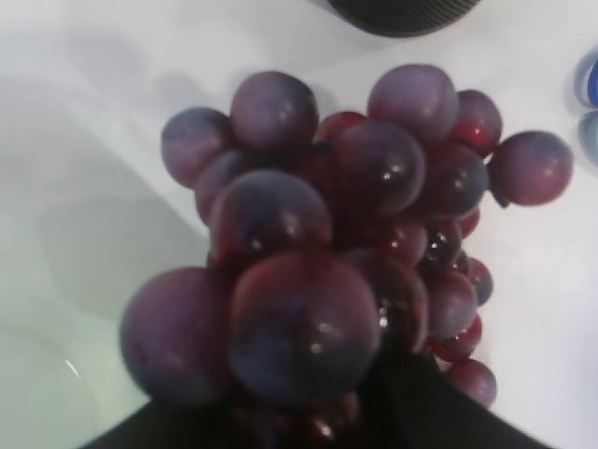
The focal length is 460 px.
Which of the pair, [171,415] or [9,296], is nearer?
[171,415]

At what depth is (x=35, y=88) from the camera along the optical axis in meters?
0.203

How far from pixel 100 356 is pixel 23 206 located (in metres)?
0.075

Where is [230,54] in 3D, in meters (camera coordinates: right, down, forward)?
(-0.030, -0.066, 0.198)

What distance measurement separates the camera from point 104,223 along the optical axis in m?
0.205

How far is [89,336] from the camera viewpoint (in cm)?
20.8

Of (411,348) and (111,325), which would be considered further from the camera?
(111,325)

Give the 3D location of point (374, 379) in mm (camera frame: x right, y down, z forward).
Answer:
(13, 30, 82)

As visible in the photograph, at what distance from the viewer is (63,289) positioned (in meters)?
0.206

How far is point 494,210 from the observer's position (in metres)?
0.197

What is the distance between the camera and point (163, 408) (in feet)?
0.232

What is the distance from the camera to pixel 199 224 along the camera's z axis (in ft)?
0.667

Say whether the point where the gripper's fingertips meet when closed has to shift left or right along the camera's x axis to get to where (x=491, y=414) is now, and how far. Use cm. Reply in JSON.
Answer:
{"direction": "right", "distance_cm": 2.7}

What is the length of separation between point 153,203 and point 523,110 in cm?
16.3

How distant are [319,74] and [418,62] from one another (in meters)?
0.042

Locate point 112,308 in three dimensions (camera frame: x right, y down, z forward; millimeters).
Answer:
(-84, 44, 207)

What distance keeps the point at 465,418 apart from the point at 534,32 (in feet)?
0.579

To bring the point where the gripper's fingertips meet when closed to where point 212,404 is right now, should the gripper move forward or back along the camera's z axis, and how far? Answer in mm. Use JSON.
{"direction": "back", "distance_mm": 49}

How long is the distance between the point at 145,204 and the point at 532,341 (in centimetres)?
17.8

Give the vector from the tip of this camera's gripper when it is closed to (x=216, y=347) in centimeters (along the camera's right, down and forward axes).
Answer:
(-1.4, -1.2, -5.4)

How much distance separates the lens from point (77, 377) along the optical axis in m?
0.210

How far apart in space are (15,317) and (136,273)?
0.059 meters

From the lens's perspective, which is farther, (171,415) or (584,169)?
(584,169)

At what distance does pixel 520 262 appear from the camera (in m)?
0.198

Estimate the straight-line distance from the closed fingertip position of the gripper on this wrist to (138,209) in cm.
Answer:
11.6
